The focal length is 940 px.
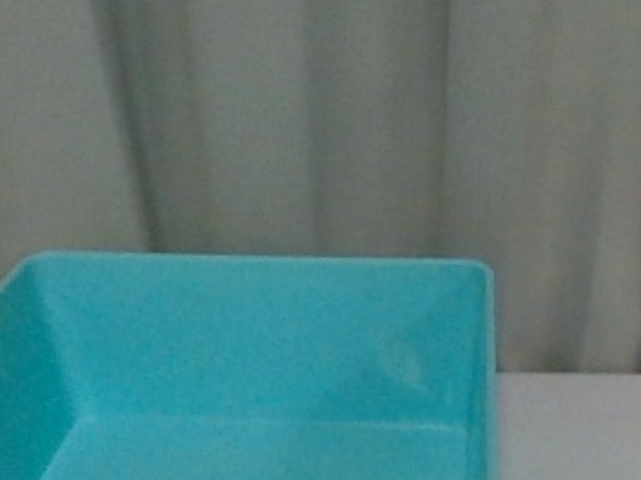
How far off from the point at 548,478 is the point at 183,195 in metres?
0.25

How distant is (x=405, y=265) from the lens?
0.48 meters

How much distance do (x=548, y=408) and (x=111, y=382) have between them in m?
0.25

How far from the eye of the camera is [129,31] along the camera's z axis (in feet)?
1.62

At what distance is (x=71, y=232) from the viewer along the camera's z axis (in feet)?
1.77

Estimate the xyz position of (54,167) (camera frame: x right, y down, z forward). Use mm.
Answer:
(-139, -37, 519)

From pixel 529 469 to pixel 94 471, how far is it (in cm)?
23.2

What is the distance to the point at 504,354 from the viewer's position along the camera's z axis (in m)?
0.56

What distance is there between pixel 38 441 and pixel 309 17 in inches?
10.30

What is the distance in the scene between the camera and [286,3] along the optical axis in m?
0.46

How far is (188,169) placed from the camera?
0.53m

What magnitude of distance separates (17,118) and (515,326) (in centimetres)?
29.7

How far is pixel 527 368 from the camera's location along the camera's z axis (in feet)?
1.86

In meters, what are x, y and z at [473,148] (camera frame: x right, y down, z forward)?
(0.081, -0.047, 0.488)

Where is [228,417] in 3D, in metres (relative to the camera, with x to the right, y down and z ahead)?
(-0.052, 0.102, 0.539)

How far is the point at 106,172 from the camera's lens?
1.694 ft

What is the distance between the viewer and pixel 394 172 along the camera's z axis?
512mm

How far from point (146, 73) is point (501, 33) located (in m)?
0.18
